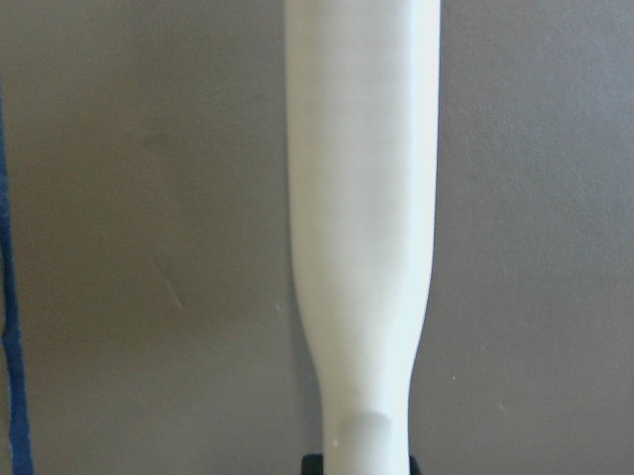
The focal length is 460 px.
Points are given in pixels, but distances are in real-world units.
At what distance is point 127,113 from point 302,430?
16.2cm

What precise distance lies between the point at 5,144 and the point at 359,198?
0.177m

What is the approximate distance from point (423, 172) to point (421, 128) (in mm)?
11

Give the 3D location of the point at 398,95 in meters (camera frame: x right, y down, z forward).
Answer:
(0.019, -0.033, 0.108)

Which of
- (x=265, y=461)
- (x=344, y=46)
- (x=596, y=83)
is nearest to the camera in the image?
(x=344, y=46)

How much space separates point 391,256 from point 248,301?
11.2 cm

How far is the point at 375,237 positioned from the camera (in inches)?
4.19

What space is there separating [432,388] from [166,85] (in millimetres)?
178

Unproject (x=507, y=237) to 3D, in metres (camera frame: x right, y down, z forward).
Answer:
(0.083, 0.000, 0.200)

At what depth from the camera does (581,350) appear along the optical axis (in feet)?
0.673

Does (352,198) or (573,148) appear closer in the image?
(352,198)

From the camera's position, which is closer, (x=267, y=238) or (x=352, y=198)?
(x=352, y=198)

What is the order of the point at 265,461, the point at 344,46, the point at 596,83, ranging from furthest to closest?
the point at 265,461 > the point at 596,83 > the point at 344,46

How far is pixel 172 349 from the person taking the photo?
20.9 centimetres

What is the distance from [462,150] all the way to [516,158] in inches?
0.93

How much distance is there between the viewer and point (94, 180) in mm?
201

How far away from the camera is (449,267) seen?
202mm

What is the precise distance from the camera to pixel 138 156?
7.86 inches

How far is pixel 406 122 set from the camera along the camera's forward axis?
0.356 ft

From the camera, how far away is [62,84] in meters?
0.197

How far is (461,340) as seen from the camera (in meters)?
0.206

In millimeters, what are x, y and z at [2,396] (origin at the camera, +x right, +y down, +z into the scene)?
(-147, 75, 213)

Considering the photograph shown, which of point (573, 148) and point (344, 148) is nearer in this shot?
point (344, 148)
